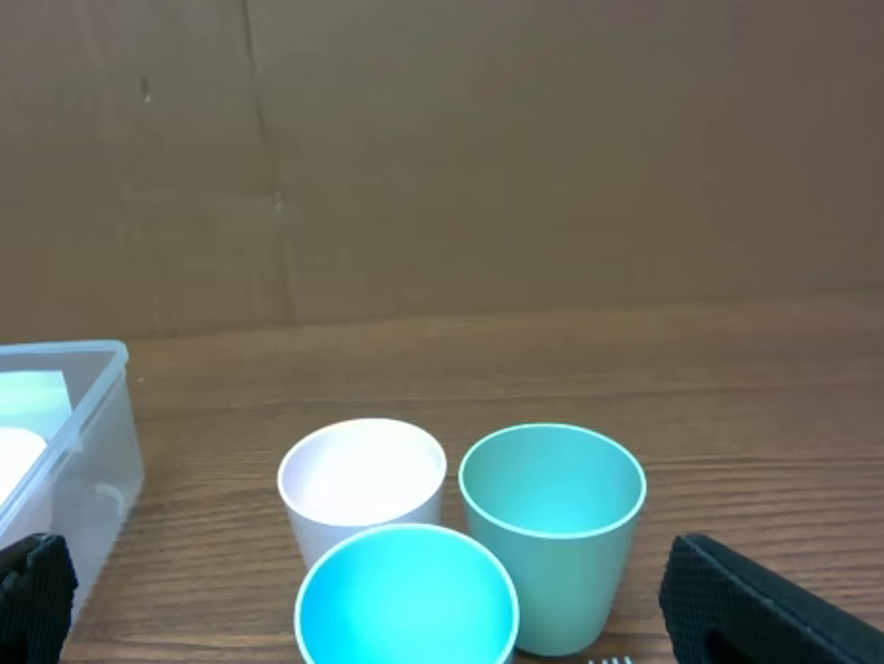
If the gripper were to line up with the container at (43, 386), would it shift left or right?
Left.

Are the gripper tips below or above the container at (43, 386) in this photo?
Below.

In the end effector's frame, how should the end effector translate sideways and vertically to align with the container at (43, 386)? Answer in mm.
208 millimetres to the left and 122 millimetres down.

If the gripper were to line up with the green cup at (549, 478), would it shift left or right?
Right.

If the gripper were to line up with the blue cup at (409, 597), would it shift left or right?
Right.

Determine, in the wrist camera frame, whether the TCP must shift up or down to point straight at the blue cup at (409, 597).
Down.

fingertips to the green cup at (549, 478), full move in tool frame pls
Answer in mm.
92 millimetres to the right, 117 millimetres down and 179 millimetres forward.

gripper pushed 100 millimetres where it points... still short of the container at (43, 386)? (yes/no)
Yes.

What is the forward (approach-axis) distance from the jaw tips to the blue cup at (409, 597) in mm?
Approximately 115 millimetres.

